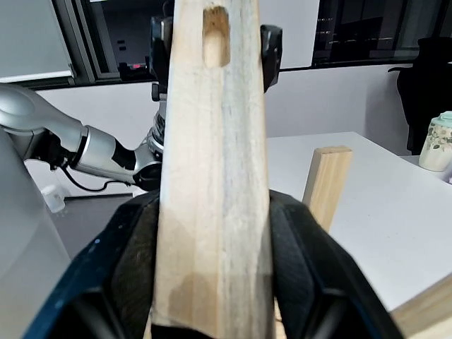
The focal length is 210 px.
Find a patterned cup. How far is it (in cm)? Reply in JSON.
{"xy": [439, 142], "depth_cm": 55.7}
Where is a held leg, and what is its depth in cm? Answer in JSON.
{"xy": [211, 176], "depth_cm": 7.8}
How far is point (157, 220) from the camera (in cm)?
7.6
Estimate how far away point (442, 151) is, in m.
0.562
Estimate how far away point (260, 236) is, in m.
0.071
